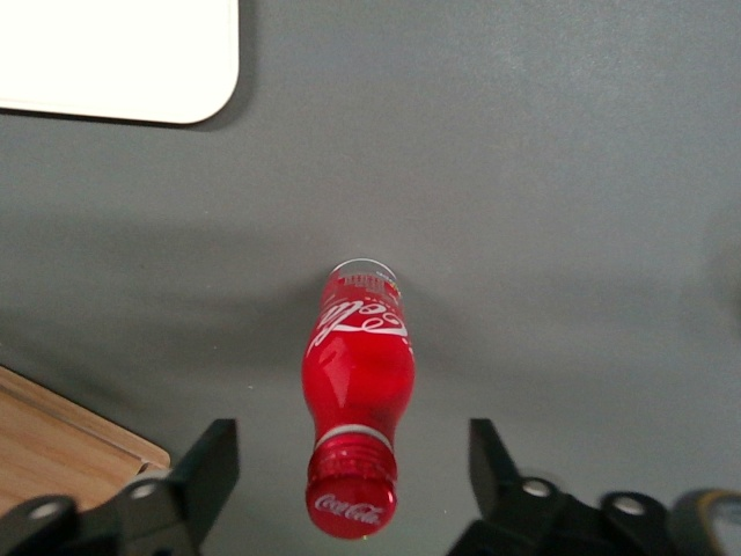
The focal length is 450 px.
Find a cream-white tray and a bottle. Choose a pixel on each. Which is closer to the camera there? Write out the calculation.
Cream-white tray: pixel (129, 58), depth ≈ 25.5 cm
Bottle: pixel (357, 383), depth ≈ 17.1 cm
Depths: 17.1 < 25.5
Answer: bottle
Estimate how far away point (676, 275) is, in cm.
31.1
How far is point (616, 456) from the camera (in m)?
0.357
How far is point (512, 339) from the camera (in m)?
0.322
